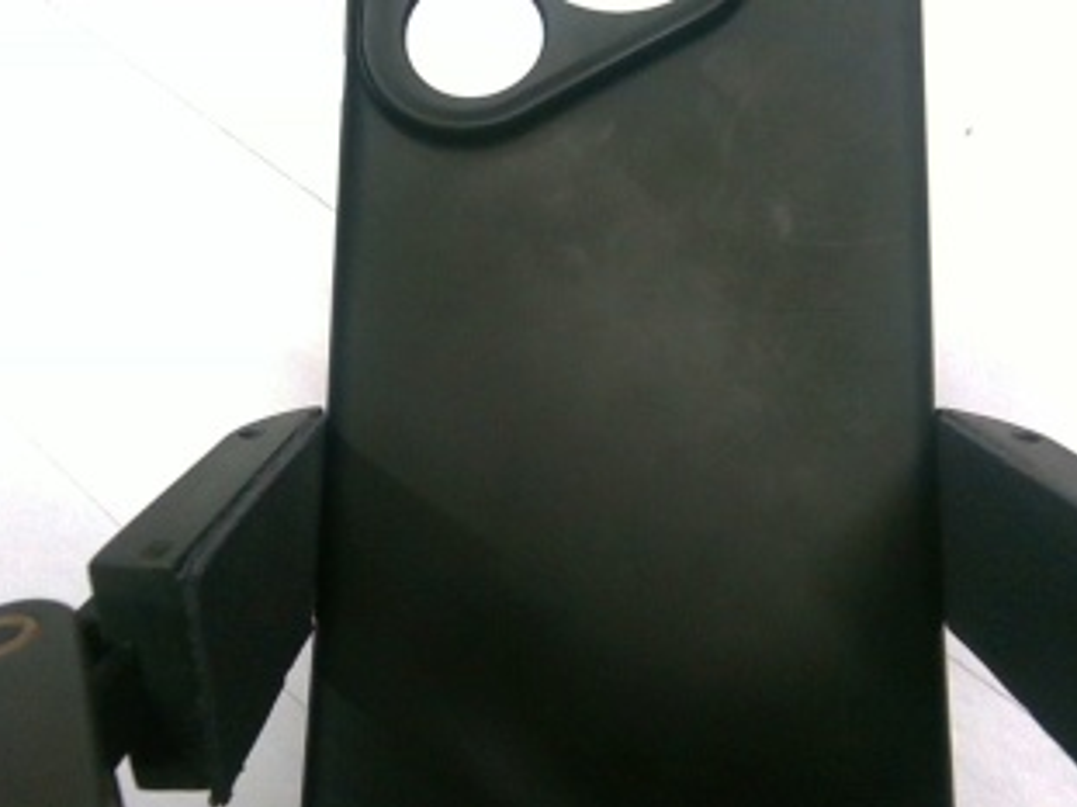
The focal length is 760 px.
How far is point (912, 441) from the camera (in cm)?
8.1
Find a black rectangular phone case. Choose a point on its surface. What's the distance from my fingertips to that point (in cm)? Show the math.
Where the fingertips would meet: at (612, 458), depth ≈ 11.2 cm
Black rectangular phone case: at (628, 642), depth ≈ 7.8 cm
Ahead = object depth - fingertip depth = 7.8 - 11.2 = -3.4 cm
Right of the fingertips ≈ -0.1 cm
Down from the fingertips ≈ 1.7 cm
Distance = √(ahead² + right² + down²) = √((-3.4)² + (-0.1)² + 1.7²) = 3.8 cm
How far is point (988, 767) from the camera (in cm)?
14.8
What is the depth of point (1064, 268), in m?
0.184
